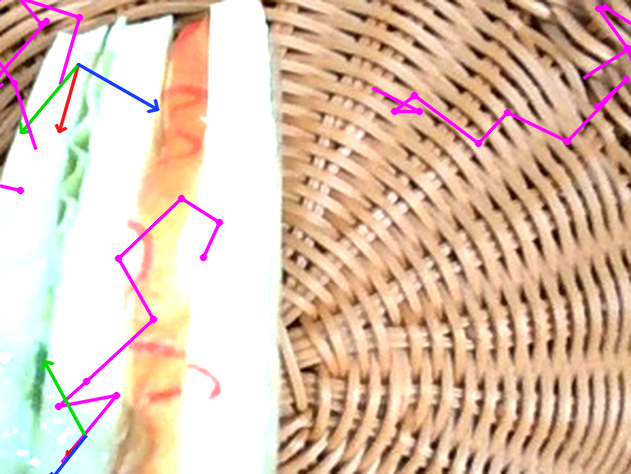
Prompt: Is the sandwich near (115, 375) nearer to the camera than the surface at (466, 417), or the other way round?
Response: The sandwich near (115, 375).

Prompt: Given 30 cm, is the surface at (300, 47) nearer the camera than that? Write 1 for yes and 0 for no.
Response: 1

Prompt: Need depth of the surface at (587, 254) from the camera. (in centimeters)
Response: 20.7 cm.

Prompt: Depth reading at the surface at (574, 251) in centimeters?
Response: 20.6 cm.

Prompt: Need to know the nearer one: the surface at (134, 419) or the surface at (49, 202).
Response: The surface at (134, 419).

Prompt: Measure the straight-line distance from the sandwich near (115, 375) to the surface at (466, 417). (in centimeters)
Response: 11.0 cm.

